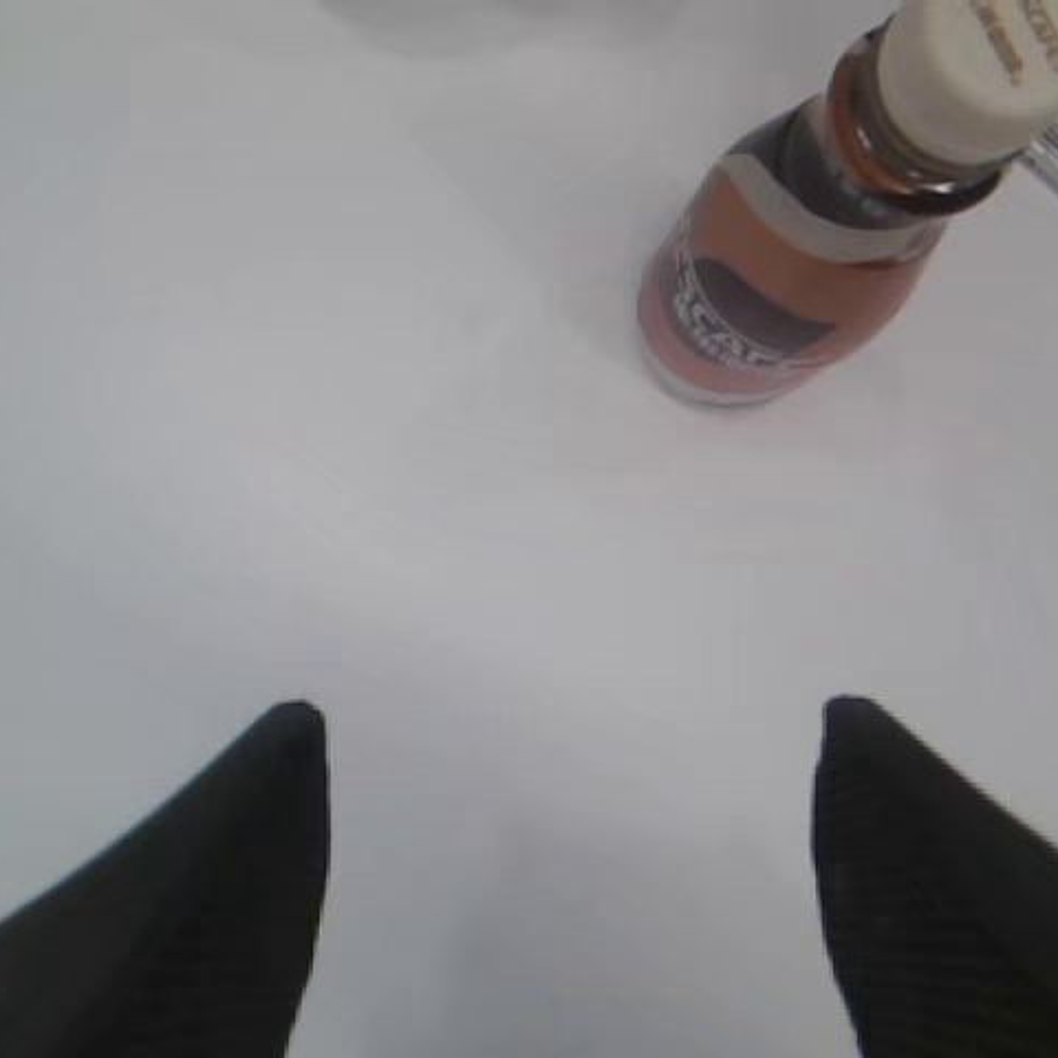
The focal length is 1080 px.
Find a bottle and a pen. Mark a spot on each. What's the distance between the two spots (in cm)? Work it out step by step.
Bottle: at (805, 241), depth ≈ 22.2 cm
Pen: at (1054, 155), depth ≈ 35.1 cm
Gap in the image plane ≈ 12.3 cm
Depth gap = 35.1 - 22.2 = 12.9 cm
Distance = √(gap in the image plane² + depth gap²) = √(12.3² + 12.9²) = 17.8 cm
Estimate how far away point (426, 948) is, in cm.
29.2
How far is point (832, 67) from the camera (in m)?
0.34
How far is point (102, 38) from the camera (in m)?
0.31
